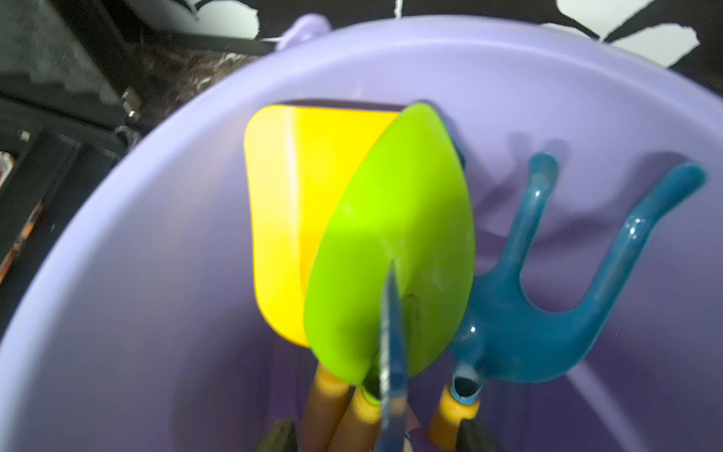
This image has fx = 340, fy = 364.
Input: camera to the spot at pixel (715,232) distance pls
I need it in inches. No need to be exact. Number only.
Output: 4
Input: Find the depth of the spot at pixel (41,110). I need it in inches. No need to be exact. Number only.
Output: 11
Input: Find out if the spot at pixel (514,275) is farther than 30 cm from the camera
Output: no
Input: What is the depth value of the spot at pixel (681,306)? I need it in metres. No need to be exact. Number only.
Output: 0.11
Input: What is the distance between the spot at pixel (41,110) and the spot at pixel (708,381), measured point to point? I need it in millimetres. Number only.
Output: 437
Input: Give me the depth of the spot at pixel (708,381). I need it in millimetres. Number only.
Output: 102
